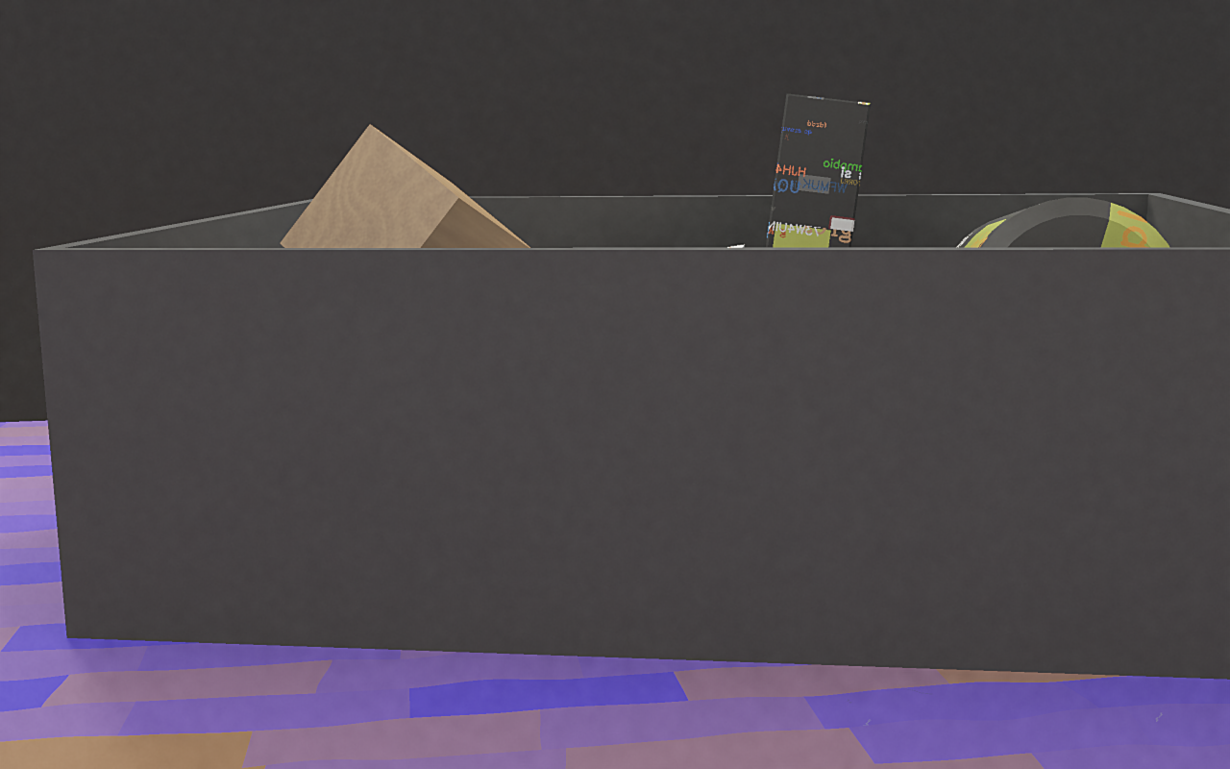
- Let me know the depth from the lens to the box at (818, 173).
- 52.8 cm
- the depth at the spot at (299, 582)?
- 42.9 cm
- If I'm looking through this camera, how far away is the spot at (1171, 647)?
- 40.0 cm
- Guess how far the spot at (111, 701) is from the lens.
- 39.4 cm
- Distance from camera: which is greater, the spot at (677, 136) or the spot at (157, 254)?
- The spot at (677, 136)
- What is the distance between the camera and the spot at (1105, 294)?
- 38.4 cm
